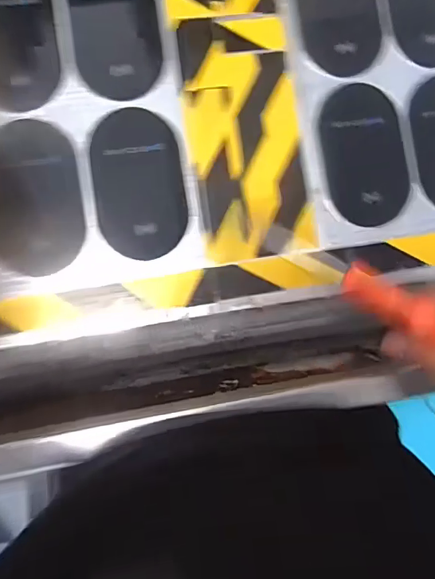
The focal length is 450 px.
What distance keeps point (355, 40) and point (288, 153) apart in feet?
0.549

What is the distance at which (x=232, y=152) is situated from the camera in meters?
0.516

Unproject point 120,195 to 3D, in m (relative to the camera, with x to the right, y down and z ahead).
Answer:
(-0.111, -0.109, 0.505)

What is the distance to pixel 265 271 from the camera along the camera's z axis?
521 millimetres

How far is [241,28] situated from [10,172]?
317mm

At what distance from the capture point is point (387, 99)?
0.520 m

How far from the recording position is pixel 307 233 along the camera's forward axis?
1.715ft

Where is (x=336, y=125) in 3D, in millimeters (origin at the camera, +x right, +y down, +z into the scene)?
(144, -200, 522)

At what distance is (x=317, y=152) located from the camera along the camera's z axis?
1.714ft

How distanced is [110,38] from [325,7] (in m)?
0.262

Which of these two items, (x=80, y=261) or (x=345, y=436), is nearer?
(x=345, y=436)

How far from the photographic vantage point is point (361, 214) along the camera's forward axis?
0.530 meters

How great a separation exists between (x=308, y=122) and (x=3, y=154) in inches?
13.80

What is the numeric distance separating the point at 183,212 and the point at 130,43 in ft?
0.689

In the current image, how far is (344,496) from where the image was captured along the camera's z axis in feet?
1.385

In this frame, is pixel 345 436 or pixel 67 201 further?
pixel 67 201

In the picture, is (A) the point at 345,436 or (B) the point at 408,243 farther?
(B) the point at 408,243

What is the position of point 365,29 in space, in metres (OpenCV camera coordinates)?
(0.182, -0.322, 0.521)

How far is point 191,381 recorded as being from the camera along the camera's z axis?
0.603 meters

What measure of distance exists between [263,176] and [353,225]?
126 mm

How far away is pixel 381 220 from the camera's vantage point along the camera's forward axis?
1.755 feet
